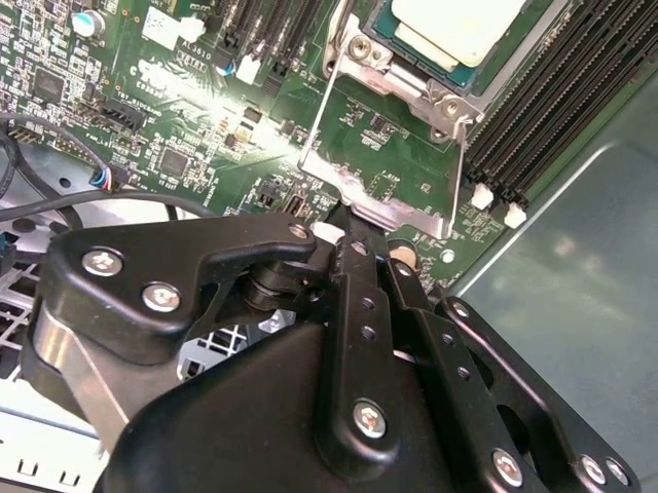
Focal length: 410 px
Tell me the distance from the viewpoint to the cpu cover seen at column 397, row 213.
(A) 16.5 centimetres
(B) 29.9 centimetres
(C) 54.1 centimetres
A
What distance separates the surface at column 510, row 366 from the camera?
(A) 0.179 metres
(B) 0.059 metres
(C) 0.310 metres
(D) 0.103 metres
D
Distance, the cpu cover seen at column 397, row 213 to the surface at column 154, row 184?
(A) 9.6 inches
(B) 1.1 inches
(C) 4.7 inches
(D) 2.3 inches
C
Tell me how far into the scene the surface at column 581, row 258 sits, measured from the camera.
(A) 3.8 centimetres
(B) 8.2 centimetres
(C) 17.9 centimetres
C
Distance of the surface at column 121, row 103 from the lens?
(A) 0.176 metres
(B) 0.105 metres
A
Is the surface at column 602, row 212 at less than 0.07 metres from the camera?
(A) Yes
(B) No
B
